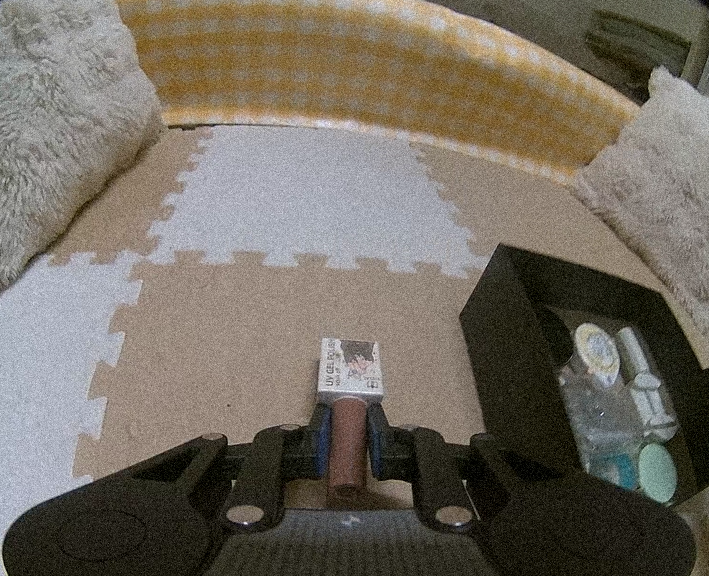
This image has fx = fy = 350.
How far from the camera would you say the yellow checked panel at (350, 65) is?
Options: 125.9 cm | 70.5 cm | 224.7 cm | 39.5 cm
39.5 cm

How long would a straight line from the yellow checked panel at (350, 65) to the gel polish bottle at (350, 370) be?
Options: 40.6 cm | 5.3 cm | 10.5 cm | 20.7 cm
40.6 cm

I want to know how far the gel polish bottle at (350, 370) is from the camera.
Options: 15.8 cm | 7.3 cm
15.8 cm

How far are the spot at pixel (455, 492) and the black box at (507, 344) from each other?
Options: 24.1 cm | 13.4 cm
13.4 cm

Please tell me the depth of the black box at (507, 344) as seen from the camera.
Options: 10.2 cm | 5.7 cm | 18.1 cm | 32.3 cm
18.1 cm

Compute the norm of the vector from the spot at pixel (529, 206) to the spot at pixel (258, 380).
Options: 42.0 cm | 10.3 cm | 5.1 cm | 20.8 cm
42.0 cm

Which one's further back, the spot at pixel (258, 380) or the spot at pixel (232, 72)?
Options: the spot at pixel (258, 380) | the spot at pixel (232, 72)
the spot at pixel (232, 72)

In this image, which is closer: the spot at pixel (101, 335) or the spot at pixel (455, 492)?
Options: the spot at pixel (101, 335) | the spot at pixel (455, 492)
the spot at pixel (455, 492)

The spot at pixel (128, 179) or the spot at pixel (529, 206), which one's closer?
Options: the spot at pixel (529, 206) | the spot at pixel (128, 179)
the spot at pixel (128, 179)

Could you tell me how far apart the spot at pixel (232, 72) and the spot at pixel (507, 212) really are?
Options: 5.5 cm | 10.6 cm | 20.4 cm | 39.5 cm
39.5 cm

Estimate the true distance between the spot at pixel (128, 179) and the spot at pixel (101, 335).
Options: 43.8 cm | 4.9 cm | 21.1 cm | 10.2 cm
21.1 cm

